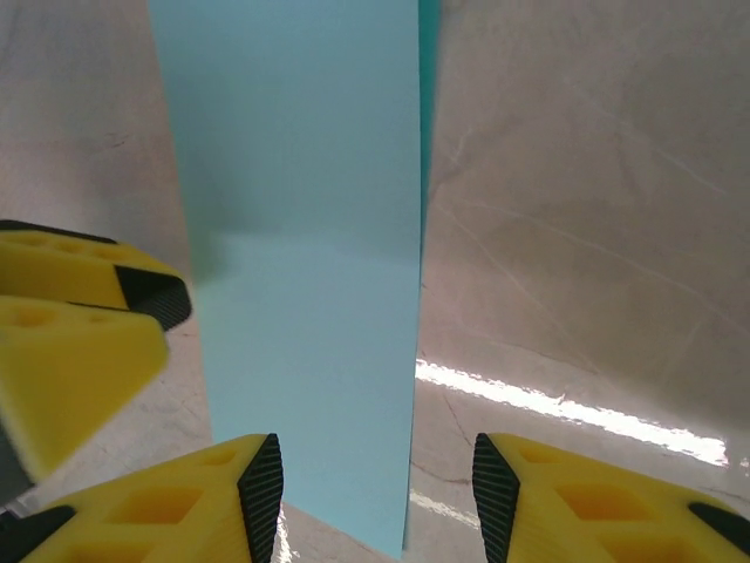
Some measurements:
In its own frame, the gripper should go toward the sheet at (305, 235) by twenty-one millimetres left and twenty-four millimetres up.
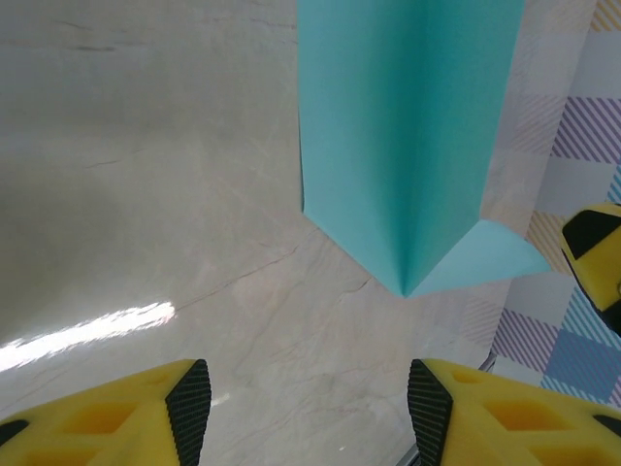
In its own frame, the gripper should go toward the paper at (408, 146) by fifty-eight millimetres right and twenty-three millimetres up.
